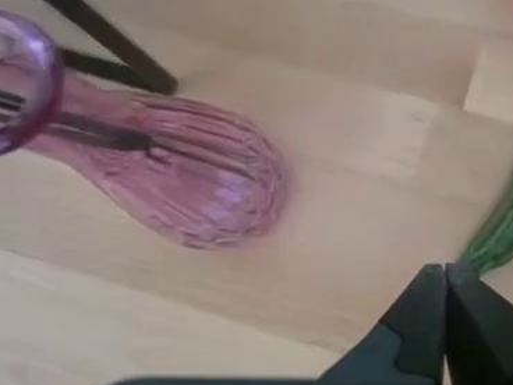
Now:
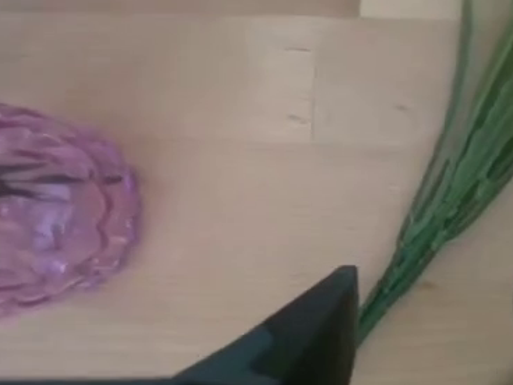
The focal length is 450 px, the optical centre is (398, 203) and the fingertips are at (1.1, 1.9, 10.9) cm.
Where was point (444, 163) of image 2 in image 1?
[501, 217]
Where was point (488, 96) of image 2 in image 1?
out of view
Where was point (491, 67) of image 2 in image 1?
out of view
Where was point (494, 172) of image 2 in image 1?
out of view
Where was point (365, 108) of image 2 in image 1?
[454, 168]
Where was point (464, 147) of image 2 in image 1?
out of view
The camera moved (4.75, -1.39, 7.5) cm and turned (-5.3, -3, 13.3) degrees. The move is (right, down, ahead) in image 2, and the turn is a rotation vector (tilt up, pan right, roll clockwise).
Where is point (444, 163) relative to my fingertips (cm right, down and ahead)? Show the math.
Same point in image 1: (501, 217)
Lens distortion: small
With the camera's turn undone = (501, 217) rotated by (5.3, 3, -13.3) degrees = (522, 148)
Shift in x = 522 − 444 = 78 px
Pixels from centre = 522 − 398 = 124 px
Depth = (focal length × move right − pixels from centre × move ahead) / shift = (450 × 4.75 − 124 × 7.5) / 78 = (2137.5 − 930) / 78 = 1207.5 / 78 = 15.5 cm
Right of the camera = (x − centre x) × depth / focal length = (444 − 398) × 15.5 / 450 = 1.6 cm
Down from the camera = (y − centre y) × depth / focal length = (163 − 203) × 15.5 / 450 = -1.4 cm
From the fingertips = (right, down, depth) − fingertips = (1.6, -1.4, 15.5) − (1.1, 1.9, 10.9) = (0.5, -3.3, 4.6) cm
Would closing now pinch that exact spot? no
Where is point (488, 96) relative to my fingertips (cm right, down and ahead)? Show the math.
Same point in image 1: out of view, so can't triangulate
Depth by eye ≈ 14.9 cm
Right of the camera = (x − centre x) × depth / focal length = (488 − 398) × 14.9 / 450 = 3.0 cm
Down from the camera = (y − centre y) × depth / focal length = (96 − 203) × 14.9 / 450 = -3.5 cm
From the fingertips = (right, down, depth) − fingertips = (3.0, -3.5, 14.9) − (1.1, 1.9, 10.9) = (1.9, -5.4, 4.0) cm
Would closing now pinch that exact spot? no
